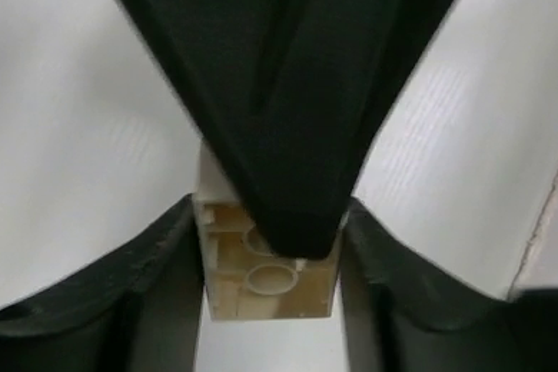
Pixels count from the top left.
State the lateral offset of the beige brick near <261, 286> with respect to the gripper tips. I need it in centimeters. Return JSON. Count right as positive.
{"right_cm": -0.2}
